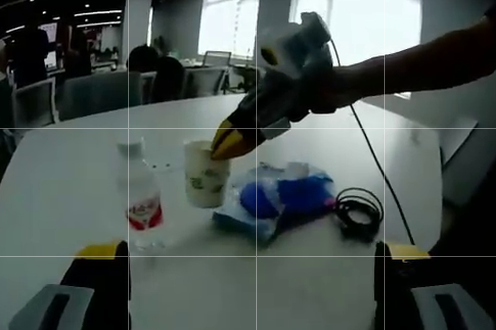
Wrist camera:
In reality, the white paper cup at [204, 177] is 5.9 cm wide.
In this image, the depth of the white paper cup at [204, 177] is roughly 27.2 cm.
